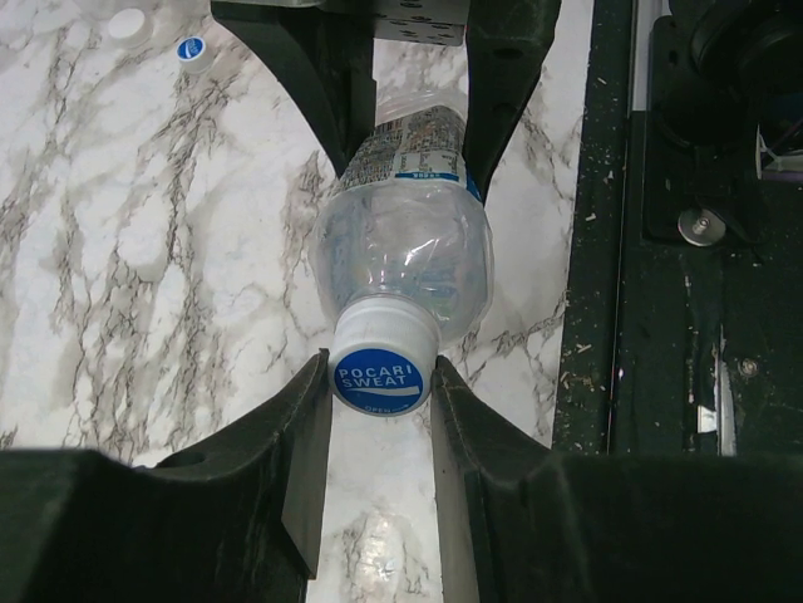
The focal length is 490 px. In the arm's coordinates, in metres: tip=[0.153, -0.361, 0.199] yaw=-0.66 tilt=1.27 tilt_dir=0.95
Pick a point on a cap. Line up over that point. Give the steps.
Cap: pixel (385, 342)
Going straight down, the gripper lands at: (383, 369)
Gap right in the image: about 0.004 m
Gap up in the image: about 0.001 m
Image right, in the arm's axes = (cos(yaw), sin(yaw)) = (cos(-0.66), sin(-0.66)) = (0.790, -0.613)
Image up, in the arm's axes = (-sin(yaw), cos(yaw)) = (0.613, 0.790)
Move = gap right * image right + gap up * image up = 0.004 * (0.790, -0.613) + 0.001 * (0.613, 0.790) = (0.004, -0.002) m
Goal = tip + move = (0.153, -0.361) + (0.004, -0.002) = (0.157, -0.363) m
Length of the move = sqrt(0.004^2 + (-0.002)^2) = 0.004 m
Lined up to begin with (within 0.02 m)? 0.004 < 0.02, so yes
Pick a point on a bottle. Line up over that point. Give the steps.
Bottle: pixel (399, 254)
Going straight down, the gripper lands at: (383, 369)
Gap right in the image: about 0.006 m
Gap up in the image: about 0.033 m
Image right, in the arm's axes = (cos(yaw), sin(yaw)) = (cos(-0.66), sin(-0.66)) = (0.790, -0.613)
Image up, in the arm's axes = (-sin(yaw), cos(yaw)) = (0.613, 0.790)
Move = gap right * image right + gap up * image up = 0.006 * (0.790, -0.613) + 0.033 * (0.613, 0.790) = (0.025, 0.022) m
Goal = tip + move = (0.153, -0.361) + (0.025, 0.022) = (0.178, -0.339) m
Length of the move = sqrt(0.025^2 + 0.022^2) = 0.033 m
Lined up to begin with (within 0.02 m)? 0.033 >= 0.02, so no
